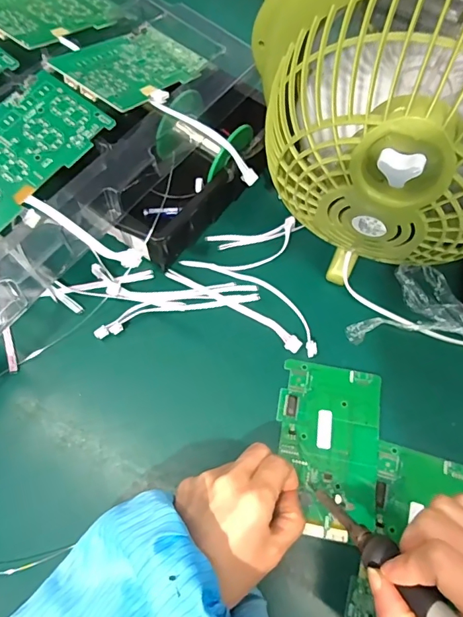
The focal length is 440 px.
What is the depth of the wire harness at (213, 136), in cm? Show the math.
Edge pixels: (150, 88), (258, 179)
Real size ≈ 11.9 cm
Apparent size = √((258 − 150)² + (179 − 88)²) = 141 px
Distance = focal length × real size / apparent size = 440 × 11.9 / 141 = 37.1 cm
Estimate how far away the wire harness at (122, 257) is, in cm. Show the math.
Edge pixels: (24, 202), (140, 263)
Real size ≈ 9.1 cm
Apparent size = √((140 − 24)² + (263 − 202)²) = 131 px
Distance = focal length × real size / apparent size = 440 × 9.1 / 131 = 30.6 cm
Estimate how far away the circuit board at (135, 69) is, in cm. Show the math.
Edge pixels: (48, 61), (207, 61)
Real size ≈ 13.9 cm
Apparent size = 207 − 48 = 159 px
Distance = focal length × real size / apparent size = 440 × 13.9 / 159 = 38.5 cm
